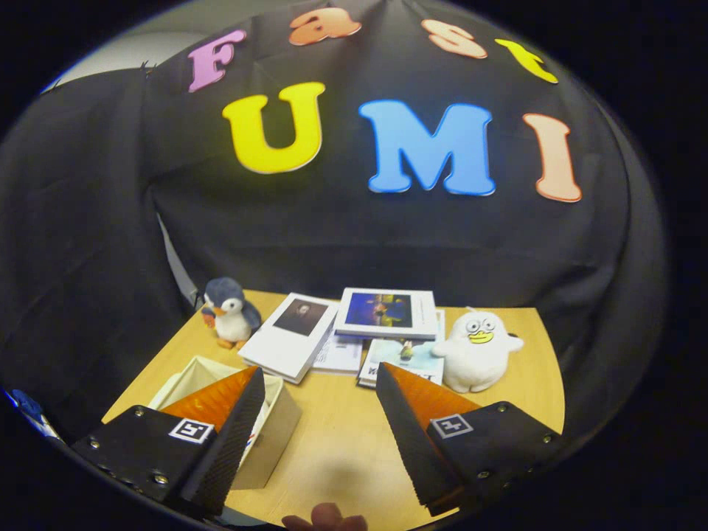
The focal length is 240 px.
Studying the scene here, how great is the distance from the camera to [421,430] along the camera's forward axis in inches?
2.77

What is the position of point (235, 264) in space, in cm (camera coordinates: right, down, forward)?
(-47.6, -0.9, 89.6)

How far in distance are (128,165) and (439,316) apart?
53.69 inches

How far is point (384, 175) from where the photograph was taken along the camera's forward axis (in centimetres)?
62.7

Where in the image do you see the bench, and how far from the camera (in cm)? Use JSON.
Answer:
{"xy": [348, 448], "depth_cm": 34.0}

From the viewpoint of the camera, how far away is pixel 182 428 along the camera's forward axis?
0.163ft

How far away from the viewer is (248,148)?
0.637 meters

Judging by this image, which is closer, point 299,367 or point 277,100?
point 299,367

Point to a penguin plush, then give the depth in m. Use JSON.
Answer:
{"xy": [229, 313], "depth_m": 0.532}

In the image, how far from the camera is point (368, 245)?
748 millimetres

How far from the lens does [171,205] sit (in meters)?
0.805

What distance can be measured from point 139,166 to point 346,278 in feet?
3.612

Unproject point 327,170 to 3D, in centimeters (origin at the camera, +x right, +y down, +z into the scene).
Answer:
(-6.9, -31.5, 64.8)

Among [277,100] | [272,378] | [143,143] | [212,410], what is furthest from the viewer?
[143,143]

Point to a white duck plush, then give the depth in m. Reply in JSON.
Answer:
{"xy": [477, 350], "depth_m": 0.405}

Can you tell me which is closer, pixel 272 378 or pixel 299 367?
pixel 272 378

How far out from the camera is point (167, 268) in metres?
0.950

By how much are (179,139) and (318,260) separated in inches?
31.76

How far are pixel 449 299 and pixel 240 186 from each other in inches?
32.90

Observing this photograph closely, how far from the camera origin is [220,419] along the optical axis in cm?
6.9
